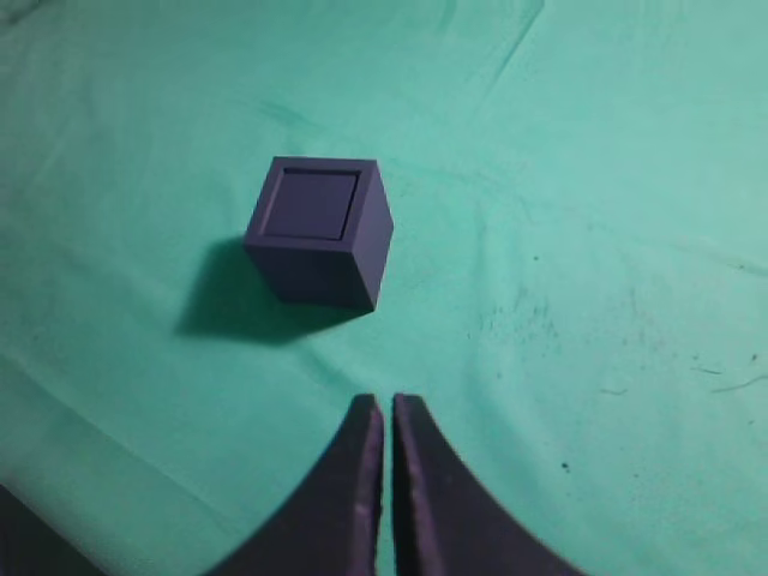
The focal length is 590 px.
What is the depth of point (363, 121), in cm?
57.2
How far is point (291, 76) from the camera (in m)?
0.628
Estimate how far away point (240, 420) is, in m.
0.428
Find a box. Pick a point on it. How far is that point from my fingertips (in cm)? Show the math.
Where the fingertips would meet: pixel (381, 389), depth ≈ 12.1 cm
Box: pixel (315, 274), depth ≈ 42.4 cm
Forward = object depth - fingertip depth = 42.4 - 12.1 = 30.3 cm
Right of the fingertips ≈ -5.1 cm
Down from the fingertips ≈ -2.0 cm
Distance = √(forward² + right² + down²) = √(30.3² + (-5.1)² + (-2.0)²) = 30.8 cm
